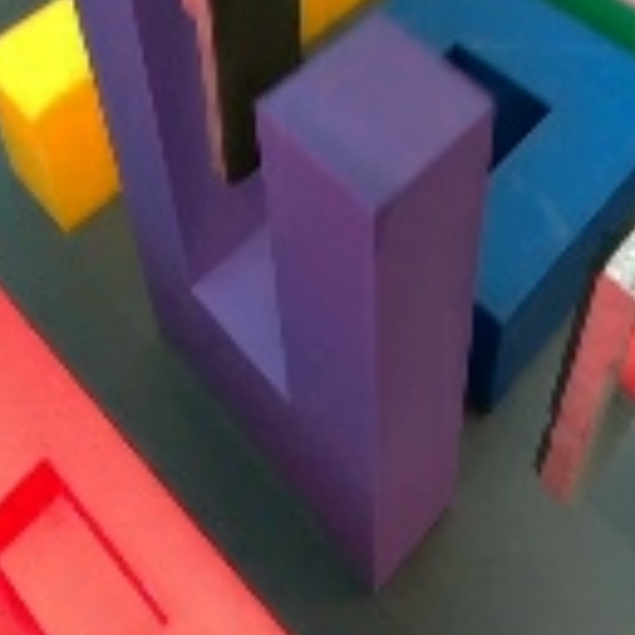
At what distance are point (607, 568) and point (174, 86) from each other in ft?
0.46

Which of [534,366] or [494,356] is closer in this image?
[494,356]

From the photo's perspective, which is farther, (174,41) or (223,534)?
(223,534)

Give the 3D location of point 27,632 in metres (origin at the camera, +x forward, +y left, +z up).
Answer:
(0.188, 0.072, -0.058)

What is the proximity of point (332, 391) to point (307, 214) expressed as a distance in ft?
0.12

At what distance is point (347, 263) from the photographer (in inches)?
5.40

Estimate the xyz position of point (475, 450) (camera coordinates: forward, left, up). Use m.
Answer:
(0.218, -0.045, -0.029)

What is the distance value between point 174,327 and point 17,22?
5.93 inches

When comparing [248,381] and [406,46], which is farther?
[248,381]

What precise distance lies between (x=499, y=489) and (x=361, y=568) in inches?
1.72

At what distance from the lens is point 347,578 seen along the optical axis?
0.656 feet

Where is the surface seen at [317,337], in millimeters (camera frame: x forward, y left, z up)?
(159, 0, -3)

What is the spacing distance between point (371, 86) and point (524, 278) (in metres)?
0.09

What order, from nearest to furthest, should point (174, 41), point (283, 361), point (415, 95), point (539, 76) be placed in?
1. point (415, 95)
2. point (174, 41)
3. point (283, 361)
4. point (539, 76)

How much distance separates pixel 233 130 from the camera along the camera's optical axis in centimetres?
17.1

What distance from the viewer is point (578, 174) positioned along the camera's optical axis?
0.23 metres

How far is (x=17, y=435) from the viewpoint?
163 mm

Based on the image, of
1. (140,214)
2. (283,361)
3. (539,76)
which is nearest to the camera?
(283,361)

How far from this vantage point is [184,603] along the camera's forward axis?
0.14 metres

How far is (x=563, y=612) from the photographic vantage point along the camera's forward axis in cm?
19.0

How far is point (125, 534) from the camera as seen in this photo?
0.489 ft

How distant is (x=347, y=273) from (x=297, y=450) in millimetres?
67

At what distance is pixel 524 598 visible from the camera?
0.634ft
